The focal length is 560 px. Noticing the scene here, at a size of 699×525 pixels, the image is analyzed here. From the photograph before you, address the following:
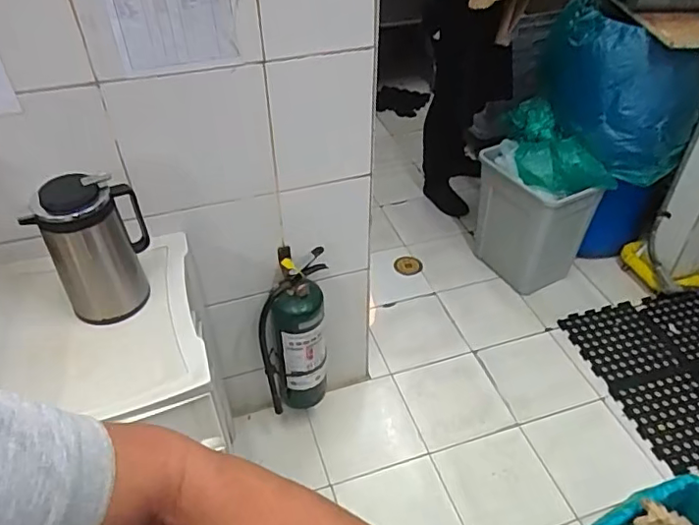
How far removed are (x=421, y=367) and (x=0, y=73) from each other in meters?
1.379

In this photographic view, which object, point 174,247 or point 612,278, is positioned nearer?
point 174,247

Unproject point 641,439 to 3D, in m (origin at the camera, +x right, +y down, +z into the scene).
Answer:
(0.866, 0.525, 1.645)

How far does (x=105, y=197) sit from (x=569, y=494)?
54.94 inches

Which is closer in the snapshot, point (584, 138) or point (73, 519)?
point (73, 519)

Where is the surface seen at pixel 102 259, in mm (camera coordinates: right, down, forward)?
(-429, -6, 971)

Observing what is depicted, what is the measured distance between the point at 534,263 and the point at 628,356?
0.453 m

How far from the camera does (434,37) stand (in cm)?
218.4

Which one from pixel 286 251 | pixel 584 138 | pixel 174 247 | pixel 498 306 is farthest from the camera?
pixel 498 306

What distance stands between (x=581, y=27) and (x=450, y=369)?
1.174 meters

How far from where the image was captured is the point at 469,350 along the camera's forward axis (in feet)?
6.233

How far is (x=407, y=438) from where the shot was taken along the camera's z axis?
5.429 feet

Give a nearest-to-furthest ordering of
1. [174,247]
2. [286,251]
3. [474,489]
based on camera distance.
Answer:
[174,247], [286,251], [474,489]

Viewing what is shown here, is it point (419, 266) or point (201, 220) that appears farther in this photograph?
point (419, 266)

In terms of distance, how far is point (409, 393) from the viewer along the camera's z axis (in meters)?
1.757

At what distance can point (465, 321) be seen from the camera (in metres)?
2.053

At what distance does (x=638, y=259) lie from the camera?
214.2cm

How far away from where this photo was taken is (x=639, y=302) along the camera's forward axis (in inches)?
80.44

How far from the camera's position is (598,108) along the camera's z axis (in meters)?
1.793

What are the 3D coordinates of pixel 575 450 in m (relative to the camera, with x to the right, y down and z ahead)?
(0.669, 0.556, 1.642)

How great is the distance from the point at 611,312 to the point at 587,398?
39.0cm

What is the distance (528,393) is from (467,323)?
33.3 centimetres

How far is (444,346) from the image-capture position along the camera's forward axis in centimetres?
191.4
